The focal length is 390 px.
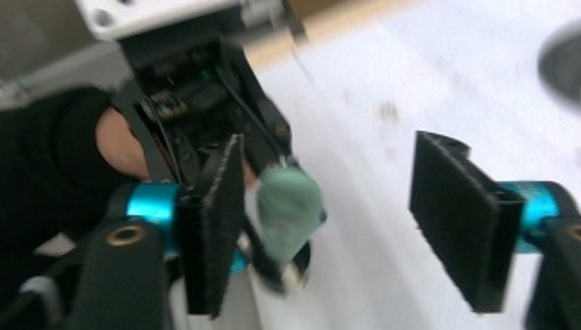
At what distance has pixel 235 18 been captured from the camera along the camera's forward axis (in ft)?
0.593

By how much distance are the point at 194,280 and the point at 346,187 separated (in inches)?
10.47

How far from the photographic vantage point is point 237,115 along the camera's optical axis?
198 millimetres

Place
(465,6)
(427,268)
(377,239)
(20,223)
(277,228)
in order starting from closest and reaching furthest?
(277,228) < (427,268) < (377,239) < (20,223) < (465,6)

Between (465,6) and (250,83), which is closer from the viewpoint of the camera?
(250,83)

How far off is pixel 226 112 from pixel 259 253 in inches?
3.05

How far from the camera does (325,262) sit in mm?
290

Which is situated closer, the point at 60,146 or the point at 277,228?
the point at 277,228

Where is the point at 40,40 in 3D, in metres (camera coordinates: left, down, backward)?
(1.415, -0.705, -2.153)

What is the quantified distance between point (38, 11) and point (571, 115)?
8.166 ft

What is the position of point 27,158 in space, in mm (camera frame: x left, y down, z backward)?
(205, -5, -301)

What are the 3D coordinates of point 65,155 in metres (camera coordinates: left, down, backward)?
(0.171, -0.008, -0.295)

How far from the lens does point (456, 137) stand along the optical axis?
0.333 metres

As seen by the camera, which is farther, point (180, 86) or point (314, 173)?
point (314, 173)

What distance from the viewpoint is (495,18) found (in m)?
0.429

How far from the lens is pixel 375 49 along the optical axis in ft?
1.503

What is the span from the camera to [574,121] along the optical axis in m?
0.308

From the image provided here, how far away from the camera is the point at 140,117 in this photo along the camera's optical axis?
0.641ft

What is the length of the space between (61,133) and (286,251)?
226 millimetres

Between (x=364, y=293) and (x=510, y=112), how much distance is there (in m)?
0.203

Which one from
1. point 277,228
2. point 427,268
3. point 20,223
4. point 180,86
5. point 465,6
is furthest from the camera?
point 465,6

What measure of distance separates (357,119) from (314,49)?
15.8 centimetres

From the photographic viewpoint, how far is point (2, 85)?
7.199 ft
